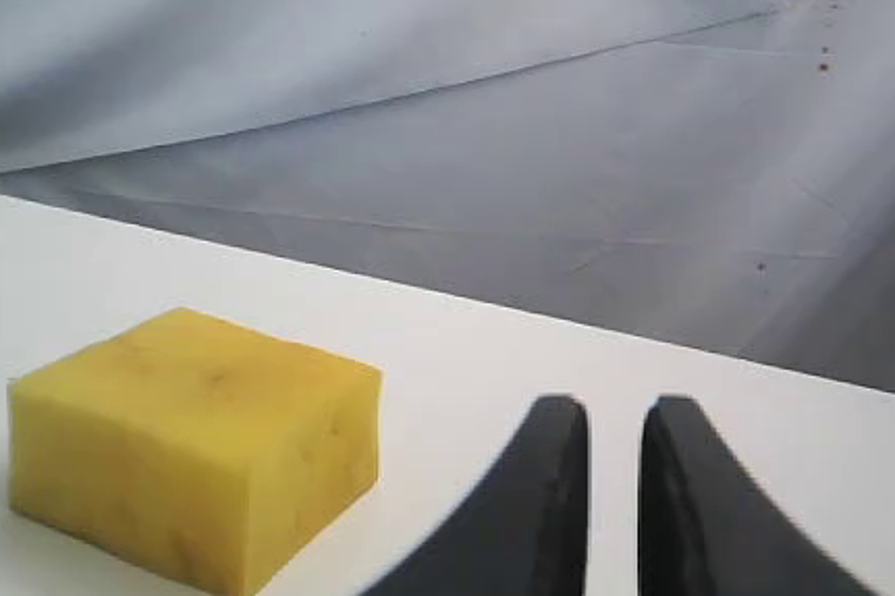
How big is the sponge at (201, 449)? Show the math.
Actual size: about 14.9 cm
Opposite edges: (11, 386), (351, 500)
Apparent size = sqrt((351 - 11)^2 + (500 - 386)^2) = 359 px
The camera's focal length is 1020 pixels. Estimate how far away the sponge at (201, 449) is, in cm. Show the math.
Distance from the camera = focal length * actual size / apparent size = 1020 * 14.9 / 359 = 42.3 cm
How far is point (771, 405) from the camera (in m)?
0.652
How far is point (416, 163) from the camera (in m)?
1.231
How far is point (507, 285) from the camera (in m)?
1.290
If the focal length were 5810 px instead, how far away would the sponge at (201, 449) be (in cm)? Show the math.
Distance from the camera = focal length * actual size / apparent size = 5810 * 14.9 / 359 = 241.1 cm
